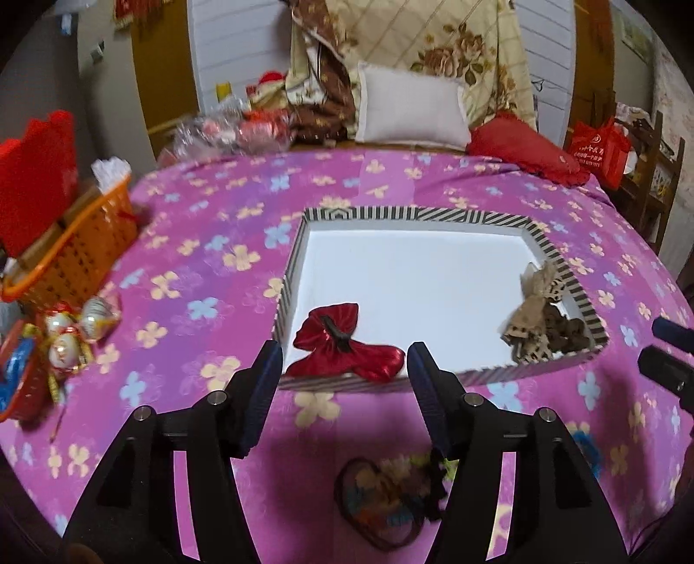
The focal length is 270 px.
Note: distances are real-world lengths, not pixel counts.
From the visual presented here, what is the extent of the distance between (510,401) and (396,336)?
12.2 centimetres

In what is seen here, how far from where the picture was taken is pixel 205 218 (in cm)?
41.4

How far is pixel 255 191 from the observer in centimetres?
47.2

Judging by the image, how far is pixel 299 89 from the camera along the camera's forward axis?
749mm

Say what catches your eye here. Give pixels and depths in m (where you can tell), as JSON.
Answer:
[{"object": "white pillow", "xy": [412, 109], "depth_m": 0.738}, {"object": "red satin bow clip", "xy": [369, 360], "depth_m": 0.174}, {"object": "beige leopard-print bow", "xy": [536, 304], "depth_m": 0.212}, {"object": "orange basket", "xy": [74, 252]}, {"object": "red cushion", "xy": [521, 148], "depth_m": 0.592}]

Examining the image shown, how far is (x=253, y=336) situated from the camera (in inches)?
9.58

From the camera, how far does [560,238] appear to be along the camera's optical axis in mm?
346

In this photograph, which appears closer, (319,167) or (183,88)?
(319,167)

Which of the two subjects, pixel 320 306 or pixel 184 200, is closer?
pixel 320 306

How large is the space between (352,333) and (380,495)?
14.1 centimetres

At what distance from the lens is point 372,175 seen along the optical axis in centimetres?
49.5

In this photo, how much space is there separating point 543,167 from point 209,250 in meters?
0.835

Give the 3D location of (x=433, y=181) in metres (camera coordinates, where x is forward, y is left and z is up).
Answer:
(0.435, -0.162, 0.182)

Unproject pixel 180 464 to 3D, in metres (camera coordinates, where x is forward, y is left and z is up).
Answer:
(0.150, 0.132, -0.146)

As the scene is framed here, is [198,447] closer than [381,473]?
Yes

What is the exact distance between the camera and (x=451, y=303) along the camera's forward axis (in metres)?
0.260

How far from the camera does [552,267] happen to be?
0.245 metres

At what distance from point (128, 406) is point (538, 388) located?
392mm
